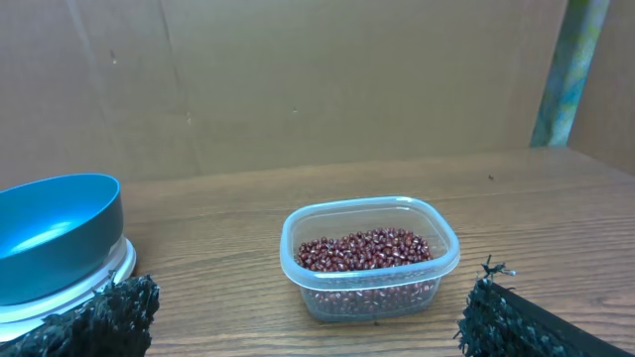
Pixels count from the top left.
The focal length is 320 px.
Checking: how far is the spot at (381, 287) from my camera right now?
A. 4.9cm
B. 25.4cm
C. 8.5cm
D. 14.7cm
B.
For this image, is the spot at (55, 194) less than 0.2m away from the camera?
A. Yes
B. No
B.
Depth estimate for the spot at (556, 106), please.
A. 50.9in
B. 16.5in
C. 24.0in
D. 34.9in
C.
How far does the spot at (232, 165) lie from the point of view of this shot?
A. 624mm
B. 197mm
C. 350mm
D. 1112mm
A.
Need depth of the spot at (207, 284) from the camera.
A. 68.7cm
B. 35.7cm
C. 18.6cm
B.
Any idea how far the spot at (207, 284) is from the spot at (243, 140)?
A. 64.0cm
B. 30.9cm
B.
